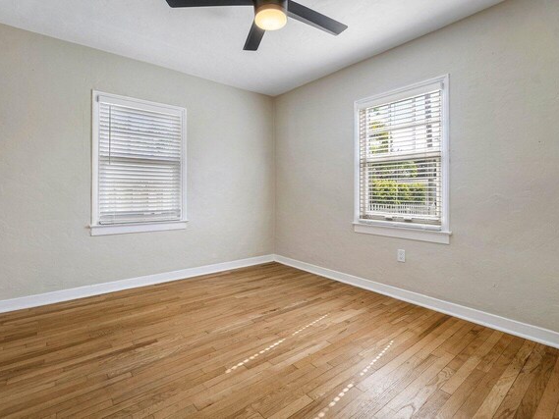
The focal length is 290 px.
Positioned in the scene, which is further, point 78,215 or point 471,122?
point 78,215

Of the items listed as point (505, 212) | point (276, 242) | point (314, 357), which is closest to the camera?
point (314, 357)

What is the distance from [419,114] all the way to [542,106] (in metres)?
0.93

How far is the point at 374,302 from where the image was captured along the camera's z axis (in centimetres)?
293

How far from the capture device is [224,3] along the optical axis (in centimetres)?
201

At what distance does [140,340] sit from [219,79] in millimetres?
3280

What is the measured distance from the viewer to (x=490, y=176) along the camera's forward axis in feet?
7.88

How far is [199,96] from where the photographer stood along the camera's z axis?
3844mm

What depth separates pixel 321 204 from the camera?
3.89 metres

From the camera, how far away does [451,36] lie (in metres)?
2.61

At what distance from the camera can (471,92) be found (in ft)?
8.20

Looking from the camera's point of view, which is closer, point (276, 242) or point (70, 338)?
point (70, 338)

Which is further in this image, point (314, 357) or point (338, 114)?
point (338, 114)

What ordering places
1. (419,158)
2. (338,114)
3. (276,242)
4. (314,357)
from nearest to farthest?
(314,357) → (419,158) → (338,114) → (276,242)

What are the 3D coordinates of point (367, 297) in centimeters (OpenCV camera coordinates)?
(95, 95, 307)

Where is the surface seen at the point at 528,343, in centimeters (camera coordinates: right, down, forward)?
(186, 100, 214)

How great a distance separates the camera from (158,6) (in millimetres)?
2401

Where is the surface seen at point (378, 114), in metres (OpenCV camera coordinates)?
(1.12, -1.07, 3.22)

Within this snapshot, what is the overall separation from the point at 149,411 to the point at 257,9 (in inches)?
100

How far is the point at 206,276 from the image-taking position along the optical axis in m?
3.84

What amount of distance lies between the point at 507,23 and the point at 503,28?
44 millimetres

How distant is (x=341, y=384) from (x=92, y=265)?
9.28 feet

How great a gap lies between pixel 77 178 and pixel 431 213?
3.64 meters
